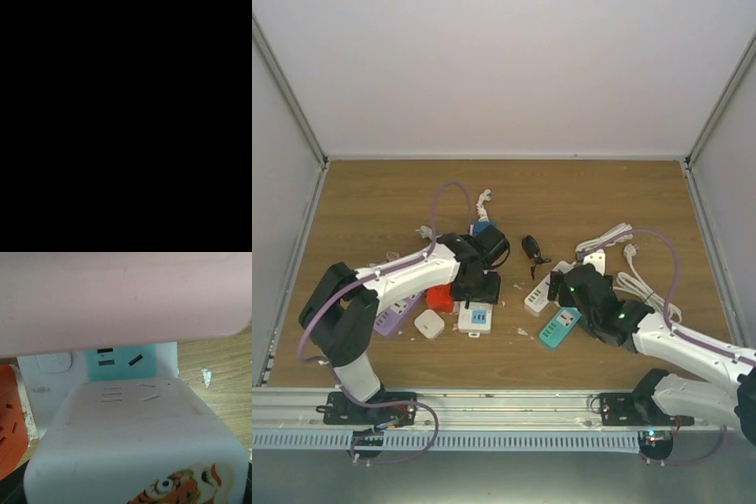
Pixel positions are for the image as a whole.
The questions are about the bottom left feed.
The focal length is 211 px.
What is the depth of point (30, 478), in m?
0.05
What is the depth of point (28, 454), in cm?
14.7
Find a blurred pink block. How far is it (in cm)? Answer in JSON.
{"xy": [111, 295], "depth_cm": 3.7}
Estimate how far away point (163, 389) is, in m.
0.09
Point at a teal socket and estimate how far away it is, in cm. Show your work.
Location: (120, 366)
Edges: (87, 365), (156, 360)
Span in the image = sqrt((156 - 87)^2 + (365 - 360)^2) = 69 px
Real span: about 3.4 cm
Depth = focal length * real span / span in the image = 211 * 3.4 / 69 = 10.4 cm
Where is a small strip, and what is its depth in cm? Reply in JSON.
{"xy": [167, 358], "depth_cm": 10.5}
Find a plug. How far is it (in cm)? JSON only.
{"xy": [138, 445], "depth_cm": 4.9}
